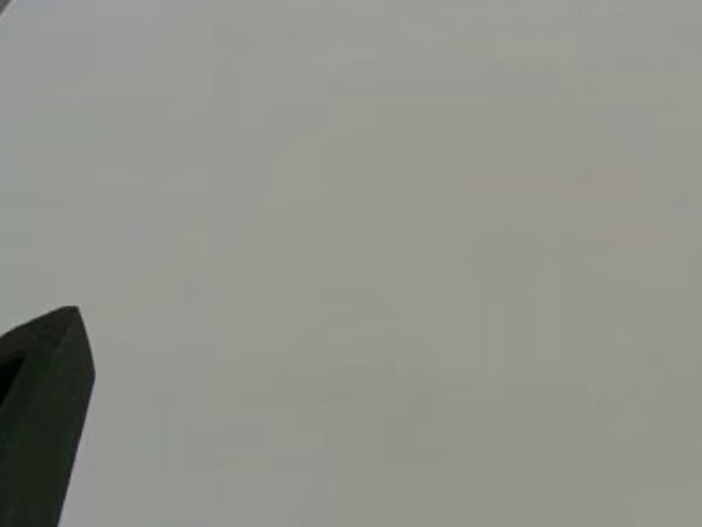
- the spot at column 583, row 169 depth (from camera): 498mm
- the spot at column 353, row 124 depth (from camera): 525mm
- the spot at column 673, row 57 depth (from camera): 575mm
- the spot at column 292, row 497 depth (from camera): 355mm
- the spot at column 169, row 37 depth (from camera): 588mm
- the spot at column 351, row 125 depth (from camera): 525mm
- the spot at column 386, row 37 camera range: 590mm
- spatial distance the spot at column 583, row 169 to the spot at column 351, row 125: 104mm
